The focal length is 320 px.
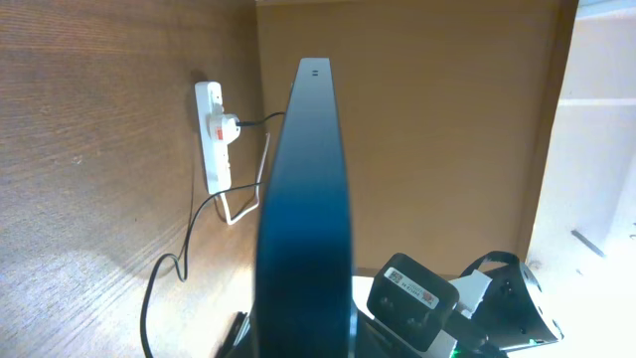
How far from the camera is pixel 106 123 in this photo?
359mm

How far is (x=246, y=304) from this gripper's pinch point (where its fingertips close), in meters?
0.81

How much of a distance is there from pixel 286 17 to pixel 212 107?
0.46 metres

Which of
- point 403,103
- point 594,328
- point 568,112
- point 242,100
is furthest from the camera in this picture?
point 594,328

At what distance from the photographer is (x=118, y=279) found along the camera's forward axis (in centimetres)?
38.1

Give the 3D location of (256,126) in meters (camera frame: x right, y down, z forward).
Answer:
(-0.169, -0.145, 0.886)

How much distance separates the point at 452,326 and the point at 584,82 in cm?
274.7

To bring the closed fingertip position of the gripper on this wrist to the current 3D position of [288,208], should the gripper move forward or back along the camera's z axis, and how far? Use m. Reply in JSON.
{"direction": "back", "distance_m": 0.035}

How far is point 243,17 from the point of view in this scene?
2.541 ft

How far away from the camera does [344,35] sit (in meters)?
0.88

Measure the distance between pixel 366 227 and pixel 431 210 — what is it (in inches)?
8.14

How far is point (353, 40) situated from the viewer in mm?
875

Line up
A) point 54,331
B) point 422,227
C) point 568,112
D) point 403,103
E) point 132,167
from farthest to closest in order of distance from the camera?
point 568,112, point 422,227, point 403,103, point 132,167, point 54,331

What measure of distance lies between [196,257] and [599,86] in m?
2.76

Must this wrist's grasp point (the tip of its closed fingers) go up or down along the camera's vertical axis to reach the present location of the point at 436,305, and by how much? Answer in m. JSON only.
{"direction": "down", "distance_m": 0.032}

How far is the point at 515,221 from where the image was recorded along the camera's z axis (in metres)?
0.95

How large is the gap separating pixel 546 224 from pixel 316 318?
9.924 ft

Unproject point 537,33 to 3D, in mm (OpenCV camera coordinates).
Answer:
(556, -372, 812)

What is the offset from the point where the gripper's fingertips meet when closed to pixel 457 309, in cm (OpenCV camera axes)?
(7.6, 3.7, 7.8)

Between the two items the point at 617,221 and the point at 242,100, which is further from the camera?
the point at 617,221

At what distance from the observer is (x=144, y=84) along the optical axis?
421 mm

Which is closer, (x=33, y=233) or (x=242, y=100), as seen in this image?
(x=33, y=233)

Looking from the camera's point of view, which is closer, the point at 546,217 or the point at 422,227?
the point at 422,227

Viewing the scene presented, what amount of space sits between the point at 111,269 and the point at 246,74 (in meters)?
0.57

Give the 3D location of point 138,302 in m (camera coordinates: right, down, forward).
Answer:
(-0.234, 0.160, 0.416)

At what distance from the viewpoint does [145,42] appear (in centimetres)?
42.2

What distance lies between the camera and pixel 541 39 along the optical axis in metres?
0.81
